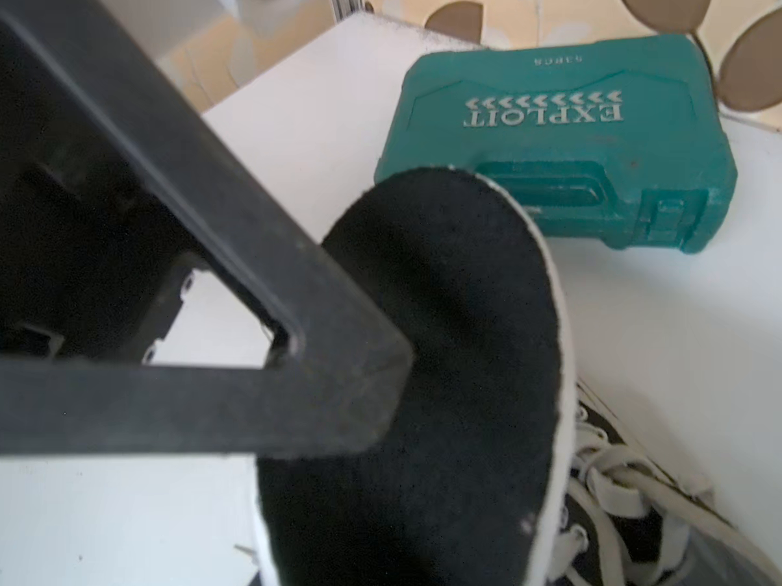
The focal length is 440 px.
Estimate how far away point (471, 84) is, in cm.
38.3
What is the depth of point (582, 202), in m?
0.323
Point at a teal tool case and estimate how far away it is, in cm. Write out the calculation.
Position in the image: (588, 126)
Endpoints: (392, 125), (729, 147)
Span in the image = sqrt((729 - 392)**2 + (147 - 125)**2) = 338 px
Real span ~ 24.2 cm
Depth = focal length * real span / span in the image = 440 * 24.2 / 338 = 31.5 cm
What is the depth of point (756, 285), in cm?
29.3
